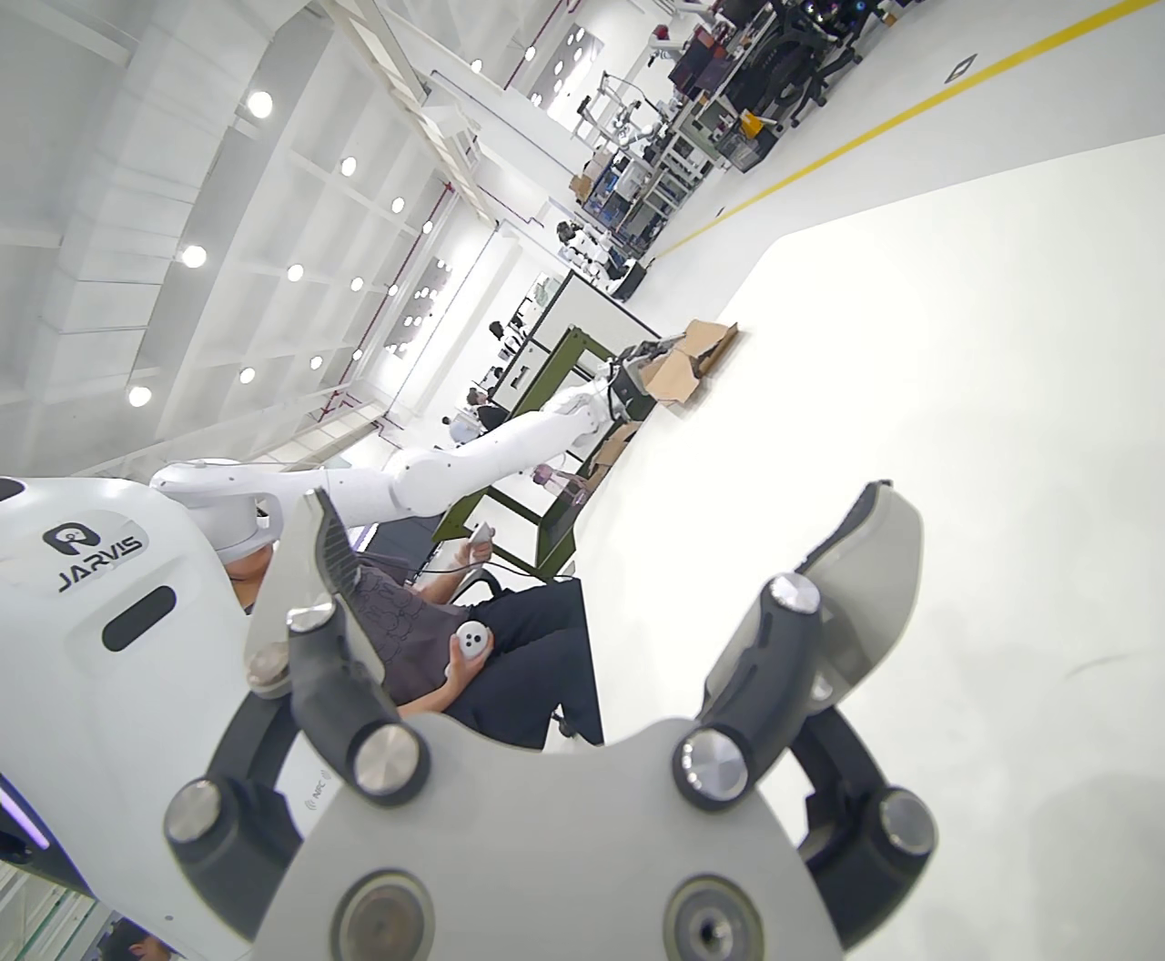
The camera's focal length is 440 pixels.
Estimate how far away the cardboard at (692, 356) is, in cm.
63.2
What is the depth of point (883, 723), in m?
0.21
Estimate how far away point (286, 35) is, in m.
3.61
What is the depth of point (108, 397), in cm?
370.6
